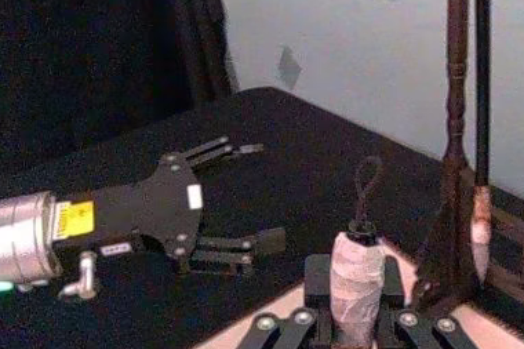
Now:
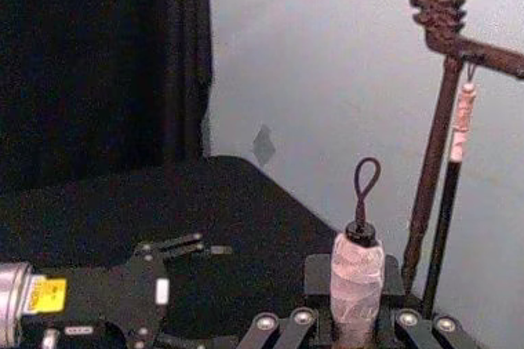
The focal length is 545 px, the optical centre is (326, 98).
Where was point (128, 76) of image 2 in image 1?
[140, 26]
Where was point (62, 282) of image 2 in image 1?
[89, 204]
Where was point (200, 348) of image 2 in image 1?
[245, 244]
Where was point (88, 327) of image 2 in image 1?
[125, 244]
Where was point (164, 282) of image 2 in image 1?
[196, 187]
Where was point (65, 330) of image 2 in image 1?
[101, 250]
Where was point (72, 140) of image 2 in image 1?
[98, 100]
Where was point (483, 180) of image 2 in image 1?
[523, 29]
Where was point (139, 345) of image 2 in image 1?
[180, 251]
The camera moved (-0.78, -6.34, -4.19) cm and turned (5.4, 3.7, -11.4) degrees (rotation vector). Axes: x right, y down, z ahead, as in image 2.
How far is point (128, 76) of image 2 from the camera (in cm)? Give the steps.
Same point in image 1: (140, 26)
Lens distortion: small
With the camera's turn undone = (140, 26) rotated by (-5.4, -3.7, 11.4) degrees = (116, 37)
Shift in y = 37 - 76 = -39 px
Pixels from centre = 37 - 98 = -61 px
Depth = (focal length * move down - pixels from centre * move ahead) / shift = (545 * (-6.34) - (-61) * (-4.19)) / (-39) = (-3455.3 - 255.59) / (-39) = -3710.89 / (-39) = 95.2 cm
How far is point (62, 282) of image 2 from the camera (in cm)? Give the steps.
Same point in image 1: (89, 204)
Lens distortion: small
With the camera's turn undone = (89, 204) rotated by (-5.4, -3.7, 11.4) degrees = (18, 207)
Shift in y = 207 - 282 = -75 px
Pixels from centre = 207 - 98 = 109 px
Depth = (focal length * move down - pixels from centre * move ahead) / shift = (545 * (-6.34) - 109 * (-4.19)) / (-75) = (-3455.3 - (-456.71)) / (-75) = -2998.59 / (-75) = 40.0 cm
